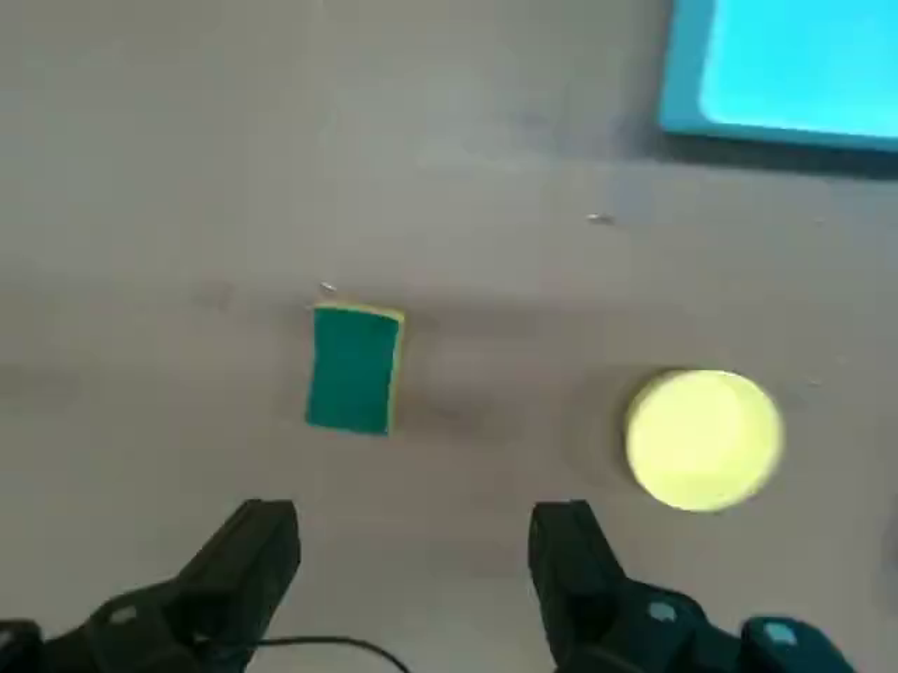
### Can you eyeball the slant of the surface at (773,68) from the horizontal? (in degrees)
approx. 1 deg

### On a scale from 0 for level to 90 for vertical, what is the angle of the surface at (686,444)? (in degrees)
approx. 8 deg

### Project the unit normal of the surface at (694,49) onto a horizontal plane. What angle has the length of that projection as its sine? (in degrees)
approx. 87 deg

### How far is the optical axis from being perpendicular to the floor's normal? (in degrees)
approx. 78 deg

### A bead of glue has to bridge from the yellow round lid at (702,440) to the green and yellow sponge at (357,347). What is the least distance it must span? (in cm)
approx. 18.7 centimeters

